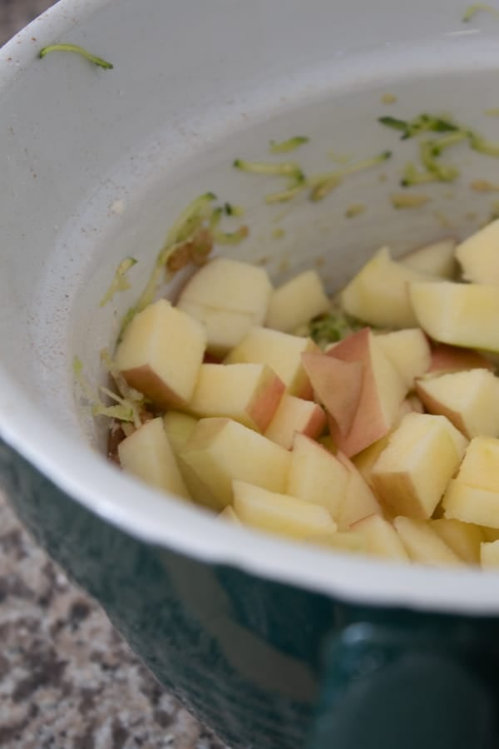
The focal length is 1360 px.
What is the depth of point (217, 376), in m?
0.313
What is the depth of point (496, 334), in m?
0.324
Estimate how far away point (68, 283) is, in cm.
29.2
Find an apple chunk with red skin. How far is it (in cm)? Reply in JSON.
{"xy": [371, 393], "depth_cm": 31.6}
